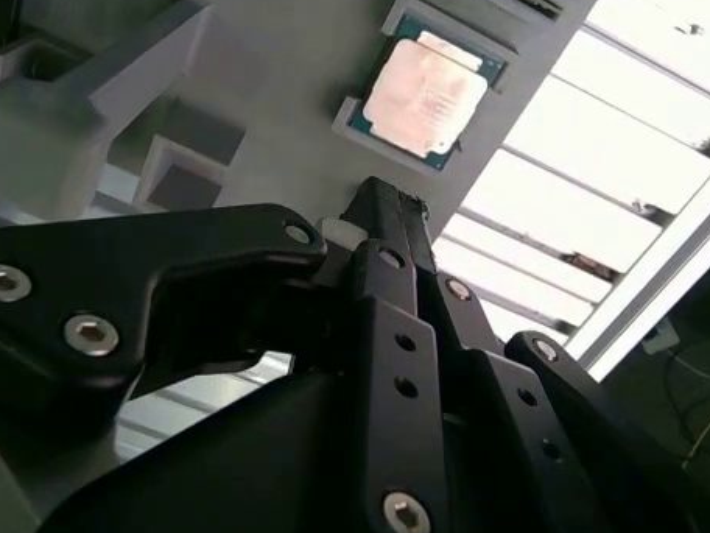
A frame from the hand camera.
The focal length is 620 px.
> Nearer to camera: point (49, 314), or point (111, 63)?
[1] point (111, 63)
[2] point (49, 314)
[2] point (49, 314)
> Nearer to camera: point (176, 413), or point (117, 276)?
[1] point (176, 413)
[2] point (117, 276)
[2] point (117, 276)
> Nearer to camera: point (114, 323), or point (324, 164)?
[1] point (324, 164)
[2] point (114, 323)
[2] point (114, 323)
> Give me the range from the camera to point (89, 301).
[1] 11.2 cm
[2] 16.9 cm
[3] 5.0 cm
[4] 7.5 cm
[4] 7.5 cm
